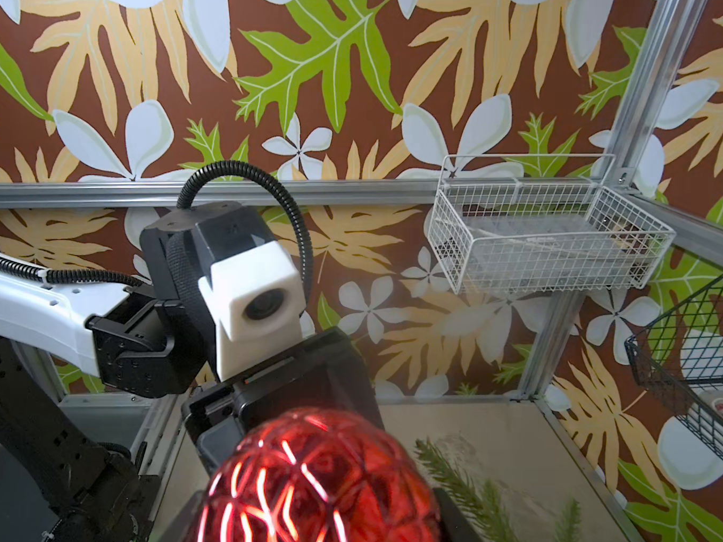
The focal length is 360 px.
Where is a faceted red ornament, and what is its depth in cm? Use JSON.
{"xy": [318, 529], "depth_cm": 6.3}
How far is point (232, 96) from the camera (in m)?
0.503
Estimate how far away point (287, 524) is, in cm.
6.4
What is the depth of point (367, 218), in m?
0.601
